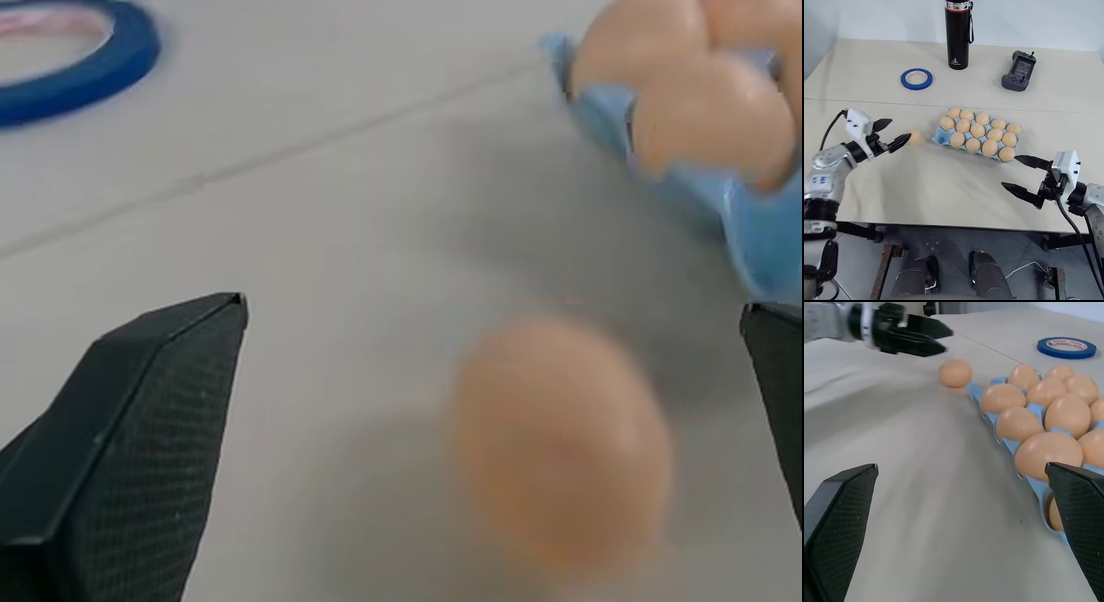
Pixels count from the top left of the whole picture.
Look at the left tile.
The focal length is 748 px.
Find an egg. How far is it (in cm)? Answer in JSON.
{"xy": [561, 440], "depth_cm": 11.3}
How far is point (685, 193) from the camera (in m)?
0.177
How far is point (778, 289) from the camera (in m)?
0.166
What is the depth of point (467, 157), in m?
0.240
